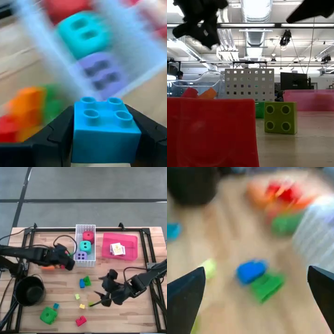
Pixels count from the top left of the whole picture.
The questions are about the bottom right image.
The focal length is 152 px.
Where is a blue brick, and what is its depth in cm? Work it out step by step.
Pixel: (250, 271)
Opposite edges: (237, 278), (264, 262)
Apparent size = √((264 - 237)² + (278 - 262)²) = 31 px
Real size ≈ 6.4 cm
Depth = focal length · real size / apparent size = 152 · 6.4 / 31 = 31.4 cm
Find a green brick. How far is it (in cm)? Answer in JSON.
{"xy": [266, 286], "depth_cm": 27.7}
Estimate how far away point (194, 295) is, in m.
0.086
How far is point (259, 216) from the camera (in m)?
0.436
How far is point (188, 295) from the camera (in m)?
0.081
